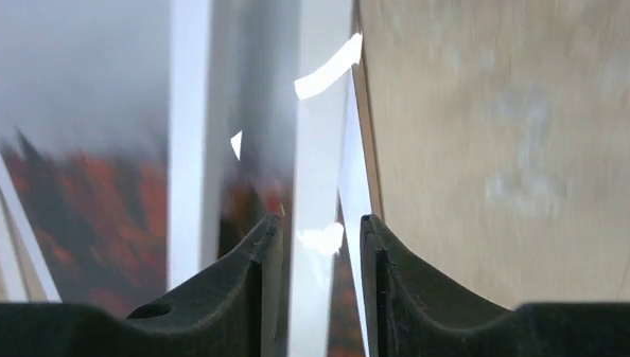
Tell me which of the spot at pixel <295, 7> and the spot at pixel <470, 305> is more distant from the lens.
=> spot at pixel <295, 7>
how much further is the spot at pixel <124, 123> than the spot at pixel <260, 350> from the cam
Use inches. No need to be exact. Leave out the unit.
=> 7
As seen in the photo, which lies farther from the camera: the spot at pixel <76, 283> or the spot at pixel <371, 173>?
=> spot at pixel <76, 283>
